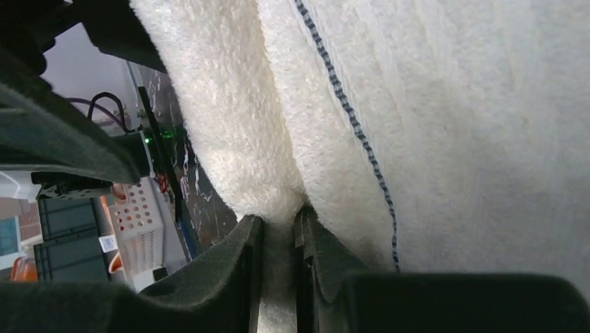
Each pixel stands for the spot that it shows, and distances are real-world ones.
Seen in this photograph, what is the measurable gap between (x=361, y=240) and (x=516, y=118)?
54mm

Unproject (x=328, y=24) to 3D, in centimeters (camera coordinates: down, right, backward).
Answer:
(-3.6, 0.9, -9.9)

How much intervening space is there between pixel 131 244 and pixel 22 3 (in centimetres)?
61.9

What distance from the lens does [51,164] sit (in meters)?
0.128

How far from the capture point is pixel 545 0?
6.3cm

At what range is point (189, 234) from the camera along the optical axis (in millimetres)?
480

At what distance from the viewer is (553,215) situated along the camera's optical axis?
0.072 m

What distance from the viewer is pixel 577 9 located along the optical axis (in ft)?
0.196

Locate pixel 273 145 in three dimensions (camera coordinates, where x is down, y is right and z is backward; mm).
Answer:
(-7, -7, -124)

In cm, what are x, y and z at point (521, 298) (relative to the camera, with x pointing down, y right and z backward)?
(1.1, 1.9, -3.2)

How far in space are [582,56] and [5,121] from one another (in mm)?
144

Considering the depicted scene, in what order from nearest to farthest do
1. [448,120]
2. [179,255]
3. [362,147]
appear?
[448,120] → [362,147] → [179,255]

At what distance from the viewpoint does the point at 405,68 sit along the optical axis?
3.51 inches

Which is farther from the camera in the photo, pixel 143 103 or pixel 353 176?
pixel 143 103

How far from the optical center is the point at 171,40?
0.119 meters

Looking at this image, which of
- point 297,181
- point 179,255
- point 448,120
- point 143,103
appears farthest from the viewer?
point 179,255

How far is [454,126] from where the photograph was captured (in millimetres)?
83

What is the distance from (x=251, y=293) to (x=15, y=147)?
0.315 ft

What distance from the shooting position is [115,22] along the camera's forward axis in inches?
6.31

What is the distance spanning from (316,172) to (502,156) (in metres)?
0.051

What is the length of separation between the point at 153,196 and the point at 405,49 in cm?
69.4

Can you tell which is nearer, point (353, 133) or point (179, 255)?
point (353, 133)
